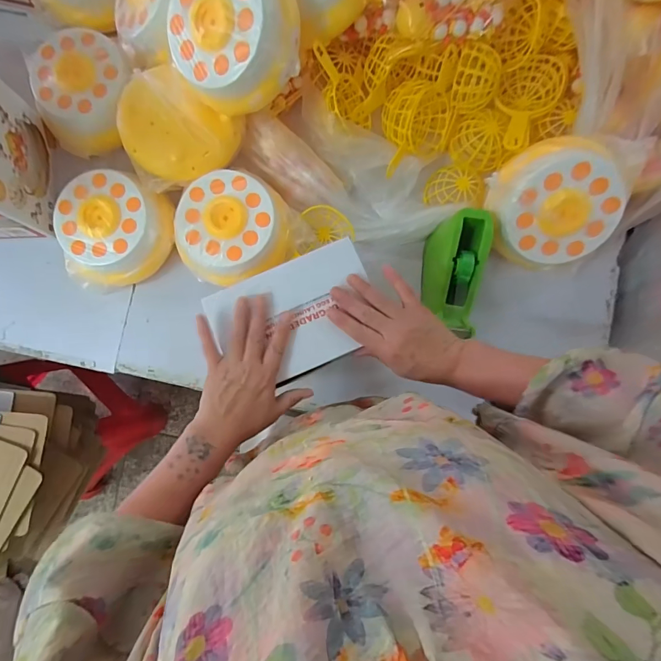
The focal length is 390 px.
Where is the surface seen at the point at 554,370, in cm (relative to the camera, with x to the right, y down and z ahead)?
(21.0, 3.8, 39.3)

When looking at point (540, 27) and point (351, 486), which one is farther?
point (540, 27)

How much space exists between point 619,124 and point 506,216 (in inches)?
7.51

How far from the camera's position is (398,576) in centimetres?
20.9

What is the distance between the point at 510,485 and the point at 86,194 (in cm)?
64.4

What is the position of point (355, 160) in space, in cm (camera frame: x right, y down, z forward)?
(3.6, -27.3, 64.2)

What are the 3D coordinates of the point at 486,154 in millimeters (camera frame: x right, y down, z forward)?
(246, -282, 661)

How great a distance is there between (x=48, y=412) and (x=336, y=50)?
0.812m

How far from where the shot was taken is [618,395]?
0.364 meters

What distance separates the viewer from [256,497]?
0.863ft

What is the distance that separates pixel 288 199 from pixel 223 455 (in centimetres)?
43.9

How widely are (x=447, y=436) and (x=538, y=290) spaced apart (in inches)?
20.61

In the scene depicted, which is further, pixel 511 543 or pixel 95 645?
pixel 95 645

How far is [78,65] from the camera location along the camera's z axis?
1.850 feet

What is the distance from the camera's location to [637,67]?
56.1 centimetres

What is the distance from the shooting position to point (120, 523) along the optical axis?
0.305 m

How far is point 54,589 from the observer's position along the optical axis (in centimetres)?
26.0

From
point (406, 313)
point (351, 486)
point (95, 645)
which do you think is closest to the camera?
point (351, 486)

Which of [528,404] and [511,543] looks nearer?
[511,543]

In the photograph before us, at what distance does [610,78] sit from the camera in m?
0.569

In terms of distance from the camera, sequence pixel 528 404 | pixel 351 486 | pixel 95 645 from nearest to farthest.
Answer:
1. pixel 351 486
2. pixel 95 645
3. pixel 528 404

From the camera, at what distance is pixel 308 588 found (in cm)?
19.7

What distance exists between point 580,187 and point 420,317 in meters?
0.319
